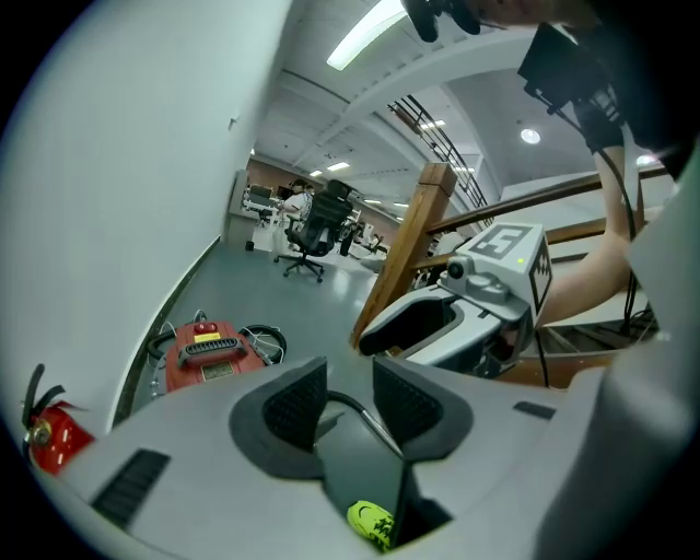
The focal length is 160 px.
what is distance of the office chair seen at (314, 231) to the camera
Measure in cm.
174.4

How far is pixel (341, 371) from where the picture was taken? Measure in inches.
35.1

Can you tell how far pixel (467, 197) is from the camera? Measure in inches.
148.7

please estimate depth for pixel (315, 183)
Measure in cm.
534.4

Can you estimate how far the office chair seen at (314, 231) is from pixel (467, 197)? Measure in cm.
458.4

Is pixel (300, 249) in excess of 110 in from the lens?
No.

